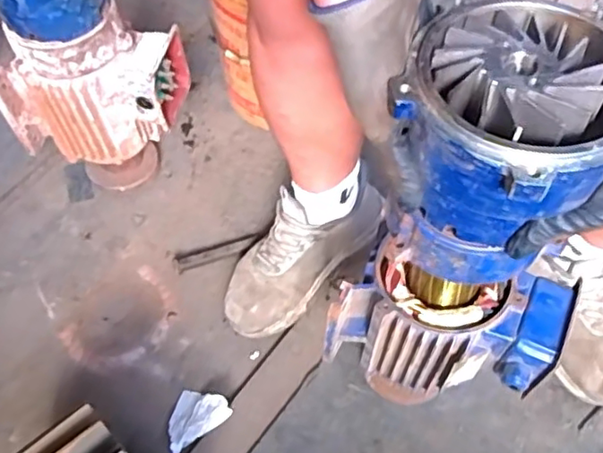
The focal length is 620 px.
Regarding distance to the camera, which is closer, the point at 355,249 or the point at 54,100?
the point at 54,100

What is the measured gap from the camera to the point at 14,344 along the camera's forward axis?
2.985ft

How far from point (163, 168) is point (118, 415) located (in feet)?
1.425

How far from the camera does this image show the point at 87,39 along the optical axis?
786 mm

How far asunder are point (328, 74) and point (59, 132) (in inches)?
19.04

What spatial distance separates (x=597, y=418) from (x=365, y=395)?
0.313 m

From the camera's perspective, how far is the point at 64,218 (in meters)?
1.027

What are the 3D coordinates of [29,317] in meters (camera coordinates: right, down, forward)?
(-0.419, 0.141, 0.935)

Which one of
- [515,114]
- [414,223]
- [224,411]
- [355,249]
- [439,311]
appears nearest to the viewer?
[515,114]

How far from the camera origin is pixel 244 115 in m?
1.126

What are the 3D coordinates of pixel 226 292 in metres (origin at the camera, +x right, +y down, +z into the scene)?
(-0.116, 0.104, 0.937)

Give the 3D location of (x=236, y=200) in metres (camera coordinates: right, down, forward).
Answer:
(-0.110, -0.040, 1.035)

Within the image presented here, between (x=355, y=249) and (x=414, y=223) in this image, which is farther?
(x=355, y=249)

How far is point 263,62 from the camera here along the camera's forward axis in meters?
0.585

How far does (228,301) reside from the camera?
889 millimetres

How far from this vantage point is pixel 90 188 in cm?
106.6

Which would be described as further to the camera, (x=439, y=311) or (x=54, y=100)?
(x=54, y=100)

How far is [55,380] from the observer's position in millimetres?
880

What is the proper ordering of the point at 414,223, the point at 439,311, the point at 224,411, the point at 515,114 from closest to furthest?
the point at 515,114
the point at 414,223
the point at 439,311
the point at 224,411

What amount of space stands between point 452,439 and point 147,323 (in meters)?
0.471

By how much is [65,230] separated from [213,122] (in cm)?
32.5

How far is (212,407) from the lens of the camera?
0.807 metres

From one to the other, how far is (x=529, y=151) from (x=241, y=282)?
0.576 metres
